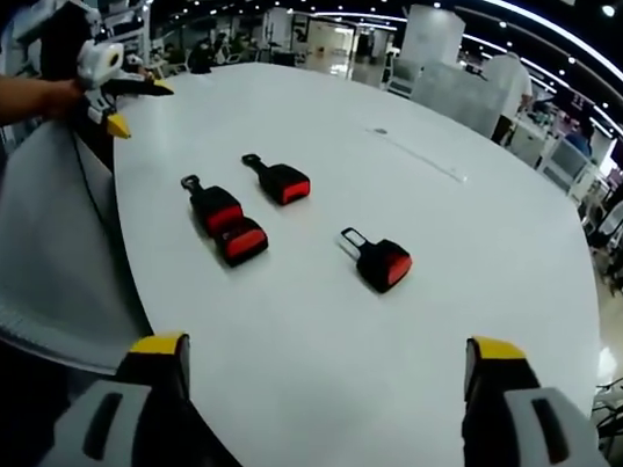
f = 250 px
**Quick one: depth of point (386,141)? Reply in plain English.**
The camera is separated from point (386,141) by 54.1 centimetres.

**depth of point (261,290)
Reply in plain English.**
The distance from the camera to point (261,290) is 23.6 centimetres.

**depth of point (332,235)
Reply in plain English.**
The estimated depth of point (332,235) from the camera is 29.9 centimetres.

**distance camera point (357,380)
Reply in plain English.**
Relative to the camera, point (357,380) sits at a depth of 18.0 centimetres.

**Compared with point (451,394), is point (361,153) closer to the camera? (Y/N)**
N

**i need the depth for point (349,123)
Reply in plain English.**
Point (349,123) is at a depth of 60.7 centimetres.

